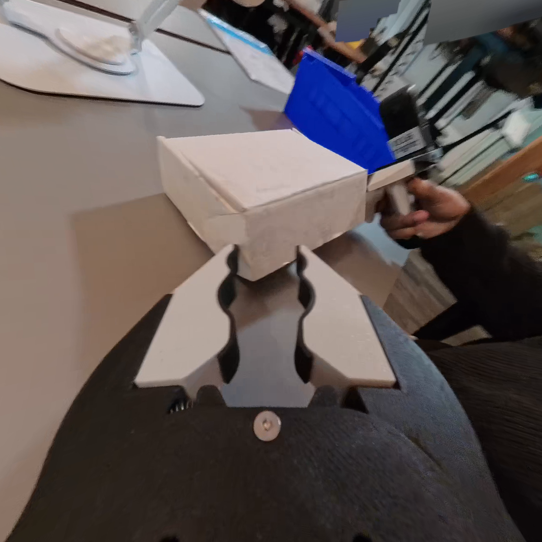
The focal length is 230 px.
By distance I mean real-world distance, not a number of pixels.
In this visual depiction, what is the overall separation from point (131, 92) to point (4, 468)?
34.0 centimetres

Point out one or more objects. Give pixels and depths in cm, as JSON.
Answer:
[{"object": "white mailer box", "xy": [264, 181], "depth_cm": 16.6}, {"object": "grey table", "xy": [73, 176], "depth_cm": 18.0}]

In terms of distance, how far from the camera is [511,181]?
2055mm

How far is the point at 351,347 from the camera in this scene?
0.072 m

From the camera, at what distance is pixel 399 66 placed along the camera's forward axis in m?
4.911

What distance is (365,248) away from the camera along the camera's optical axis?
13.77 inches

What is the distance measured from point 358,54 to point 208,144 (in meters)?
4.051

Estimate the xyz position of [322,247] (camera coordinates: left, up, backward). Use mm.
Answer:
(-67, 30, -295)

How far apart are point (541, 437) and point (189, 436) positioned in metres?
0.289

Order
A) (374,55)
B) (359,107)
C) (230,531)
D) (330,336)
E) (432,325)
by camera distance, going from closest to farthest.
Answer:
(230,531), (330,336), (359,107), (432,325), (374,55)

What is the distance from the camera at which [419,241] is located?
1.152 ft

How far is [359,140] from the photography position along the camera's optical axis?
396mm

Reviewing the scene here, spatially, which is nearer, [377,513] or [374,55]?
[377,513]

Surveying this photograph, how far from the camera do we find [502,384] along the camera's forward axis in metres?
0.233

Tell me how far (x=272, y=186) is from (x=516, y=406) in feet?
0.963

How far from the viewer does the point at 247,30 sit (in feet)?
7.771

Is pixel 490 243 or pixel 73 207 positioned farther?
pixel 490 243

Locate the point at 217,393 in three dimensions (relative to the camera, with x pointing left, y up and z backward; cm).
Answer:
(1.4, -3.2, -5.9)
